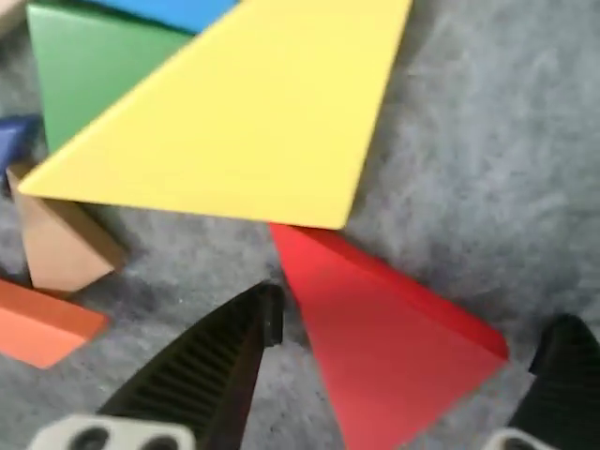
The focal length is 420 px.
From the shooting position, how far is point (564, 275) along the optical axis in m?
0.102

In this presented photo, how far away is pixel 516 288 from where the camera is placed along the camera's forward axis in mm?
106

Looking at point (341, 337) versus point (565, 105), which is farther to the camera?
point (341, 337)

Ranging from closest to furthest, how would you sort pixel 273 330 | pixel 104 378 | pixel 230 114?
1. pixel 230 114
2. pixel 273 330
3. pixel 104 378

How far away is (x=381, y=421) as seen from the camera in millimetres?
124

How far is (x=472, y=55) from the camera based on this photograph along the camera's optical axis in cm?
8.2

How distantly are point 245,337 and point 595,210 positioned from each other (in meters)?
0.084

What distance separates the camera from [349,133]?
0.084 m

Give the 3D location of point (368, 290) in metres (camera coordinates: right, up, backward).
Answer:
(0.018, -0.017, -0.103)

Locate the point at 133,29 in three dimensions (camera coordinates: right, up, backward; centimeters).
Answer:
(-3.1, 3.6, -8.1)

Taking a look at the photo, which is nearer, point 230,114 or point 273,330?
point 230,114

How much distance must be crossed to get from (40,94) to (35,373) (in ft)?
0.341

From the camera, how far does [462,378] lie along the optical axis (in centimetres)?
10.8

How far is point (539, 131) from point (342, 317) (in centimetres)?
6.1

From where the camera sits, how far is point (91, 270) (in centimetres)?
11.4

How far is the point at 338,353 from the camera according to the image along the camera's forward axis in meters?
0.116

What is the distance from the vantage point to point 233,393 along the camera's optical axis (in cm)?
9.1

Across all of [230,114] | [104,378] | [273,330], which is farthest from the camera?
[104,378]

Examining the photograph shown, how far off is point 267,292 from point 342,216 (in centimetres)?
3.2

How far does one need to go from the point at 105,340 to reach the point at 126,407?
0.222ft

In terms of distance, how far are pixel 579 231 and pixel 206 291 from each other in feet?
0.310

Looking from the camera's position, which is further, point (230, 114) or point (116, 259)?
point (116, 259)

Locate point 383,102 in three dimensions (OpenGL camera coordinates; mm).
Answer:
(19, 24, -89)
